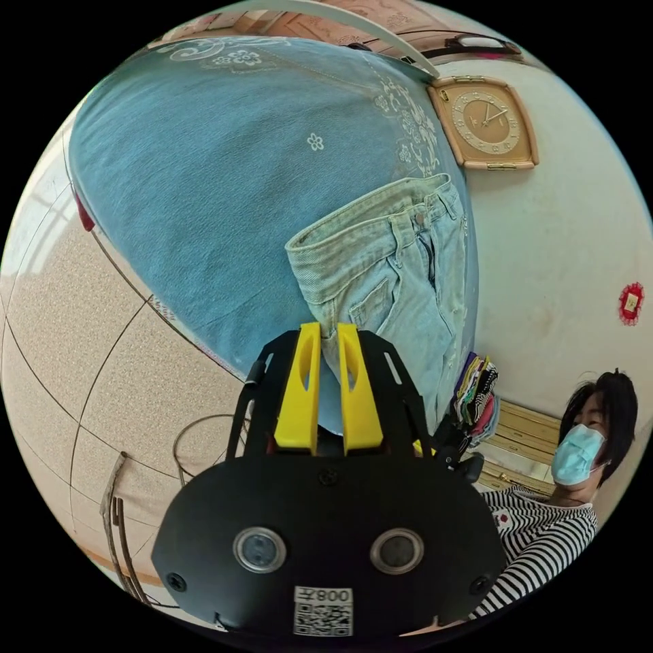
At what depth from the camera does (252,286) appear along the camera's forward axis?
0.13 m

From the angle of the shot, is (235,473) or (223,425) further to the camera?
(223,425)

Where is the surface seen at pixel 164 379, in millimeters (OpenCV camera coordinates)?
(-536, 156, 480)

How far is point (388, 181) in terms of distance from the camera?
21.2cm

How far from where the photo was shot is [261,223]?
125 mm

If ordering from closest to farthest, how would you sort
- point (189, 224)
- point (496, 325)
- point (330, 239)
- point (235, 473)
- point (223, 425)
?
point (235, 473)
point (189, 224)
point (330, 239)
point (223, 425)
point (496, 325)

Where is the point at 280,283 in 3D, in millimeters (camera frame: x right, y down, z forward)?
(-38, -38, 148)

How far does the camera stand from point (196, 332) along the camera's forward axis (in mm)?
130

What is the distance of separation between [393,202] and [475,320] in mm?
1083

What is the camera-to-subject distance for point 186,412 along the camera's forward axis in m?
0.55

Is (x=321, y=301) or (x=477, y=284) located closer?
(x=321, y=301)

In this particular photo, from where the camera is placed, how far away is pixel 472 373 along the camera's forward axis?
0.96 m

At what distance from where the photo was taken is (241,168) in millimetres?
101

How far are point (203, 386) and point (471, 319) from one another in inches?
47.93

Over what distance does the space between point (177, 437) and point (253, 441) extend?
0.82 meters

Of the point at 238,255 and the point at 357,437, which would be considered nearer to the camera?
the point at 357,437

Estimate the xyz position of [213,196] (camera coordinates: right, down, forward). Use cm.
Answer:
(-7.8, -9.2, 9.7)

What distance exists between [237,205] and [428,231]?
0.989 feet

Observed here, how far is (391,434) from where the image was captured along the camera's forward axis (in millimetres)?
63

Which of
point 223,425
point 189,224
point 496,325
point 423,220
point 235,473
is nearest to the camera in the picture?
point 235,473

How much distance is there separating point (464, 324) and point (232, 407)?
1029mm

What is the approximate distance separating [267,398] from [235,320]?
8.5 cm

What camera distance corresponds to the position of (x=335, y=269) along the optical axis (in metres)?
0.17
